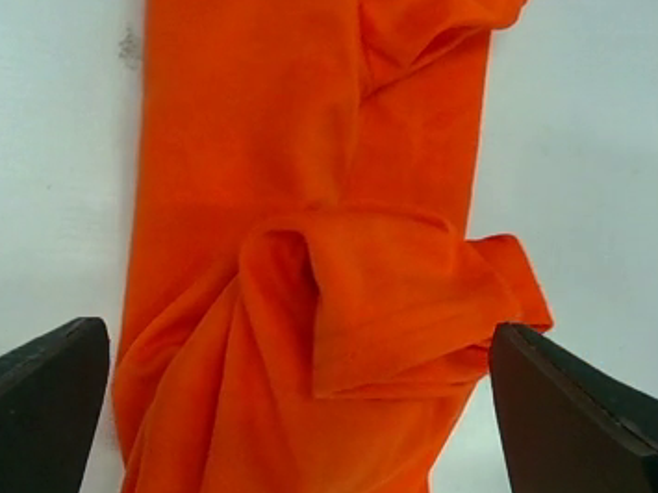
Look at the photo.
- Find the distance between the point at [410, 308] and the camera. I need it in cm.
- Its depth is about 21.4 centimeters.
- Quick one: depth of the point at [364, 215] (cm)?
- 23.0 centimeters, roughly.
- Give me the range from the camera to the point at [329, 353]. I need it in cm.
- Approximately 20.6 centimeters.
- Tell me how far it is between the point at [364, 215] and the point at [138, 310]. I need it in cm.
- Roughly 8.7 centimeters in a straight line.
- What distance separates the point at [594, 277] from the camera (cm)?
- It's 37.6 centimeters away.
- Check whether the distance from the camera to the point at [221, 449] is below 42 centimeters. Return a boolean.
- True
